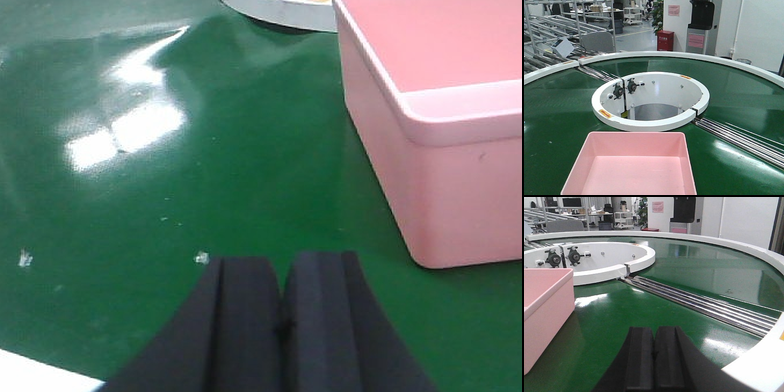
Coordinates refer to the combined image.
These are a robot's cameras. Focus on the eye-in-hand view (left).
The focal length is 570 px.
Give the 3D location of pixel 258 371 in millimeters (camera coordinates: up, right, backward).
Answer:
(-26, 0, -89)

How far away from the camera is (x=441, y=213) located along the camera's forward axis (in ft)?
0.950

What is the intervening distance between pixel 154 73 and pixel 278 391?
0.544 meters

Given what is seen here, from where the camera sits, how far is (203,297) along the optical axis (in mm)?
105

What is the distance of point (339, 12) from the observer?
0.417 metres

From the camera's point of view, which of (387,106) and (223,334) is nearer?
(223,334)

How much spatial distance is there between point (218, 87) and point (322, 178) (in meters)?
0.193

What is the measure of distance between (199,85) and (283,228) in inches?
9.66

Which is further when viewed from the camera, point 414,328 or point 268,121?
point 268,121

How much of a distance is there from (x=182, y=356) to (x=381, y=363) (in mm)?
30

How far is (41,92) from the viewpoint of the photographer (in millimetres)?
579

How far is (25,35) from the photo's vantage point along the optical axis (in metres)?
0.741

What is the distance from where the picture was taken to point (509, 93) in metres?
0.469

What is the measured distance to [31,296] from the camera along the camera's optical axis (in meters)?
0.337

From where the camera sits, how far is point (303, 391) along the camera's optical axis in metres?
0.081

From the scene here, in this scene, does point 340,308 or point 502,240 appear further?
point 502,240

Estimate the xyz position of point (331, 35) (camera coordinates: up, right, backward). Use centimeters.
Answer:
(18.1, 7.9, -63.0)
